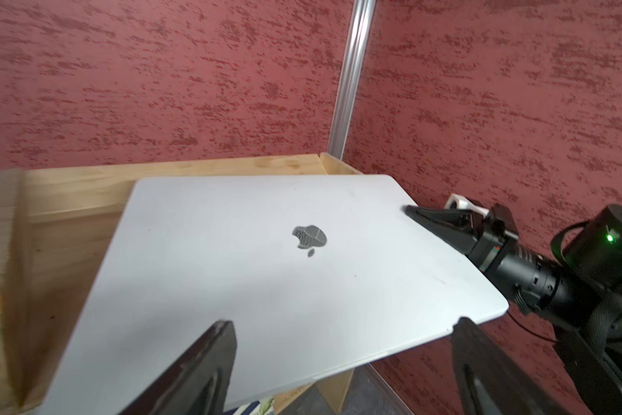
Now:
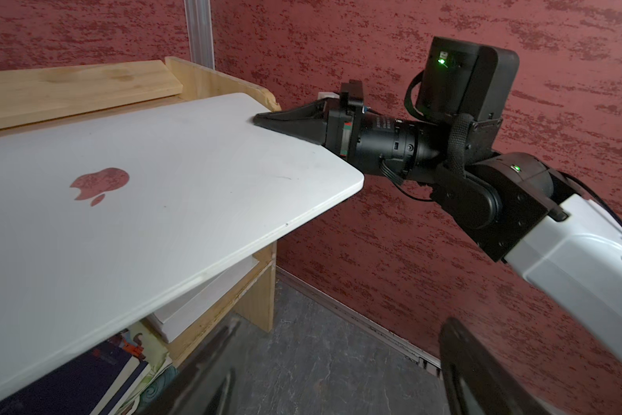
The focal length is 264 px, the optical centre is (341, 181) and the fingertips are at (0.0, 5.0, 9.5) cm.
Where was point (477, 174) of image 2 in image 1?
[614, 360]
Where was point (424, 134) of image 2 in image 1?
[567, 284]
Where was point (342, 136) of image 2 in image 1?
[487, 255]
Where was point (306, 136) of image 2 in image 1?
[453, 242]
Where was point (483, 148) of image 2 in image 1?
out of view
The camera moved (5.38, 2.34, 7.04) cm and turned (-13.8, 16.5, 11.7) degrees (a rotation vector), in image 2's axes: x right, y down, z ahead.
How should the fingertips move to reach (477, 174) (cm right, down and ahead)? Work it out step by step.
In image 1: (614, 360)
Lens distortion: small, but non-square pixels can throw off triangulation
Estimated depth ≈ 19.2 cm
Right of the camera = (x - centre x) × depth / focal length = (477 - 341) × 19.2 / 264 = 9.9 cm
Down from the camera = (y - centre y) × depth / focal length = (174 - 181) × 19.2 / 264 = -0.5 cm
Offset = (right, down, depth) - fingertips = (9.9, -0.5, 19.2) - (0.0, 5.0, 9.5) = (9.9, -5.5, 9.7) cm
If I closed now, would that point be between the fingertips? no
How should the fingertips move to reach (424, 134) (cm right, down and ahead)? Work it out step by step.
In image 1: (567, 284)
Lens distortion: small, but non-square pixels can throw off triangulation
Estimated depth ≈ 23.7 cm
Right of the camera ≈ 7.4 cm
Down from the camera ≈ -4.0 cm
Offset = (right, down, depth) - fingertips = (7.4, -4.0, 23.7) - (0.0, 5.0, 9.5) = (7.4, -9.0, 14.2) cm
If I closed now, would that point be between the fingertips? no
